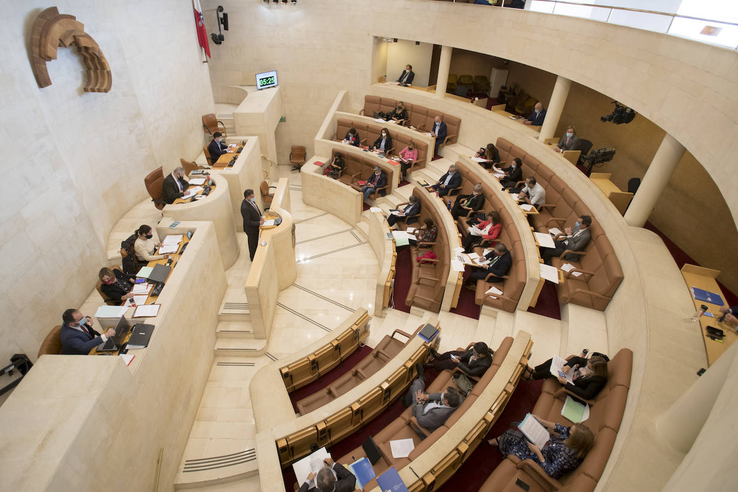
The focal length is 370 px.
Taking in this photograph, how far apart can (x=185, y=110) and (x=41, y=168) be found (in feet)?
17.1

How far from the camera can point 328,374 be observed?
5.68 m

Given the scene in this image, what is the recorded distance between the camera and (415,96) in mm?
12035

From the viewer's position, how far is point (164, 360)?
4692 mm

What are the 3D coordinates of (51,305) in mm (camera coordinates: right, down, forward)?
(-4311, 800, 4904)

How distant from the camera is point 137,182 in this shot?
7.41 metres

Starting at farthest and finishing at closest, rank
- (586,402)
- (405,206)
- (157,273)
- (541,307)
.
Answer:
(405,206) > (541,307) > (157,273) > (586,402)

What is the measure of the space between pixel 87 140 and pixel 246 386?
15.9 feet

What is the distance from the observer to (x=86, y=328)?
433 centimetres

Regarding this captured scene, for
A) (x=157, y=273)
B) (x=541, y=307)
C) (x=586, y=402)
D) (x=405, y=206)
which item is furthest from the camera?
(x=405, y=206)

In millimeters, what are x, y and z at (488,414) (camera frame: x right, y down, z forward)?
(1282, 1816, 4071)

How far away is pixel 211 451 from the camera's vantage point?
207 inches

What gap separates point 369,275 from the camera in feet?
28.0

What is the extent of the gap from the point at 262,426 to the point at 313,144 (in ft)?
39.3

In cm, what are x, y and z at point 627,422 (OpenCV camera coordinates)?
(246, 167, 364)

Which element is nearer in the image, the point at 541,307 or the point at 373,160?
the point at 541,307

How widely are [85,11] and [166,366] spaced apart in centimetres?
589

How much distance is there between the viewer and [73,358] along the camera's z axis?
3695mm

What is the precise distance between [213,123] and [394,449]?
9.96 m

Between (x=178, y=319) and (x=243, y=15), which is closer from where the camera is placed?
(x=178, y=319)

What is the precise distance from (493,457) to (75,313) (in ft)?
16.3

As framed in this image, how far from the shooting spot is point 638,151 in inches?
314

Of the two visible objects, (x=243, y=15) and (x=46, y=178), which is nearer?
(x=46, y=178)
